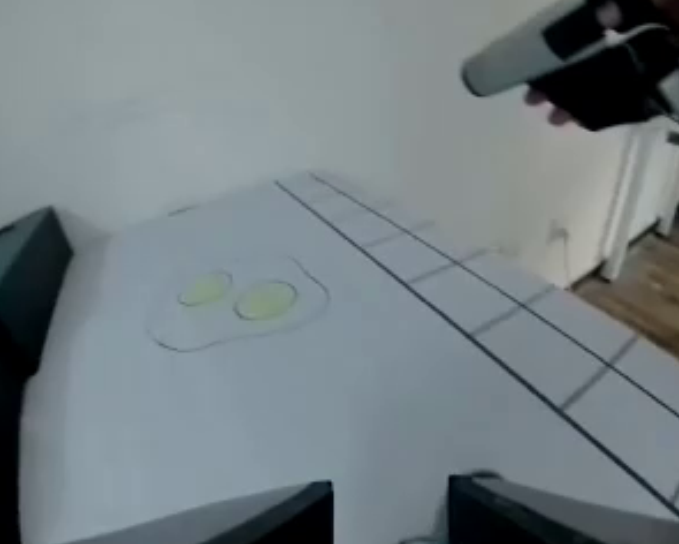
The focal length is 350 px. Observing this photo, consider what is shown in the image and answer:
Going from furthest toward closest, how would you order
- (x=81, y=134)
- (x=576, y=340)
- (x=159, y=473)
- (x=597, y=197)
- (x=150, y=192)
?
(x=597, y=197), (x=150, y=192), (x=81, y=134), (x=576, y=340), (x=159, y=473)

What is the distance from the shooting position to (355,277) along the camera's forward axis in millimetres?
262

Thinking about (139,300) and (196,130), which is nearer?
(139,300)

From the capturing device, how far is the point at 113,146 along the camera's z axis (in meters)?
0.381

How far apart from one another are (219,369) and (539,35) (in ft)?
0.819

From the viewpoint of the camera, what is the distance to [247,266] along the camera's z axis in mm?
298

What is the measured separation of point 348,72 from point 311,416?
473 millimetres

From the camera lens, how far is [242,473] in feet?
0.466

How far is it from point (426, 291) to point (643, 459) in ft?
0.542

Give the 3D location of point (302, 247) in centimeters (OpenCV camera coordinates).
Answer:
(-3.3, -2.2, 31.2)

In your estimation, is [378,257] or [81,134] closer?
[378,257]

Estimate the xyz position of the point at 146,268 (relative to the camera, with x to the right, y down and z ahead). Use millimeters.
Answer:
(-189, -7, 324)

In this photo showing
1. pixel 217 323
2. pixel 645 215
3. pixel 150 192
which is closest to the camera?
pixel 217 323

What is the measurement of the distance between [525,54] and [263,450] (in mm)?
234

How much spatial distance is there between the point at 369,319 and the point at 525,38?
0.182 m

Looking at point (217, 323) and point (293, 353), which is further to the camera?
point (217, 323)

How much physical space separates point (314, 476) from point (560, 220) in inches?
41.01

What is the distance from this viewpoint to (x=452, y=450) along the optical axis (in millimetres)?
136

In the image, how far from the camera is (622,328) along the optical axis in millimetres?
177

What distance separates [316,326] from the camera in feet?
0.727

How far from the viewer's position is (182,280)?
0.295 metres

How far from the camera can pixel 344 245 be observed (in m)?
0.308

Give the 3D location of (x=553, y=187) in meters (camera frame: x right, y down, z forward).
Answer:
(0.561, -0.239, 0.820)
